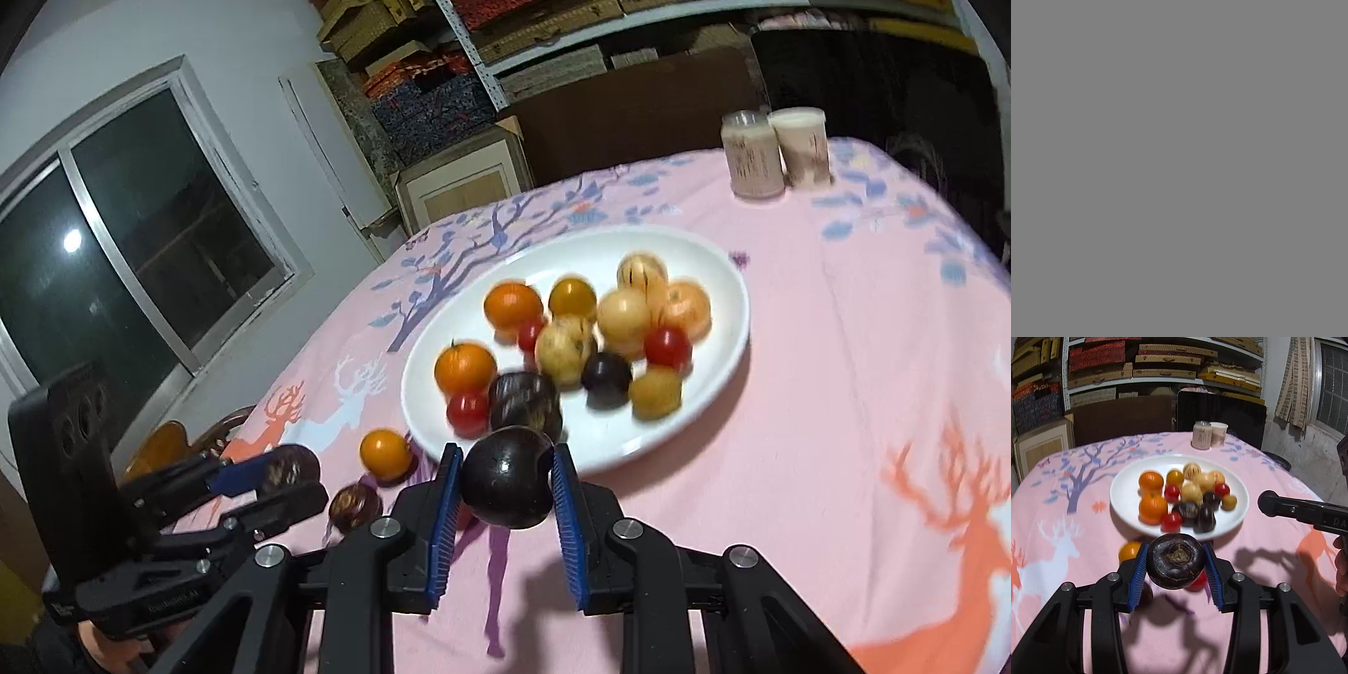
the orange fruit @ [1130, 551] depth estimate (millimetres) = 179
the spot at pixel [1294, 417] depth estimate (millimetres) = 1003
the pink tablecloth @ [1048, 544] depth estimate (millimetres) = 195
the dark mangosteen @ [1177, 561] depth estimate (millimetres) = 102
the white plate @ [1126, 498] depth estimate (millimetres) = 283
the spot at pixel [1220, 501] depth estimate (millimetres) = 276
depth at the spot at pixel [1134, 507] (millimetres) = 273
additional distance the spot at pixel [1126, 410] beyond the spot at pixel [1126, 633] (millimetres) = 945
